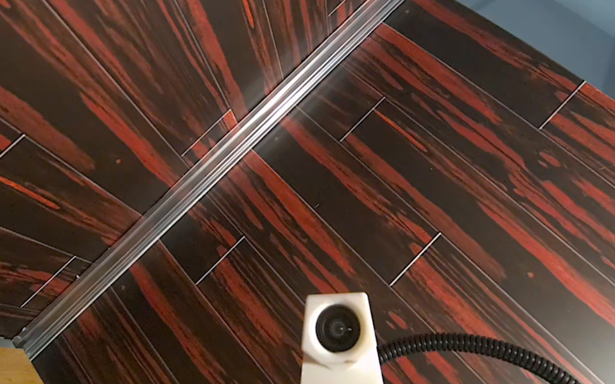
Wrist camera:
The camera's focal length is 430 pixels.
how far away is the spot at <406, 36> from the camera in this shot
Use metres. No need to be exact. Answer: Approximately 0.83 metres.
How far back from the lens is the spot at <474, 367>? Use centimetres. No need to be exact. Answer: I'd say 59 centimetres.
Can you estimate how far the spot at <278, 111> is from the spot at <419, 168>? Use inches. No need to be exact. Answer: roughly 10 inches
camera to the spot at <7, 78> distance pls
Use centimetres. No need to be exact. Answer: 44 centimetres from the camera.
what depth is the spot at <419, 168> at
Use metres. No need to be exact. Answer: That's 0.72 metres.
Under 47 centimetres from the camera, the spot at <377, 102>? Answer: No.
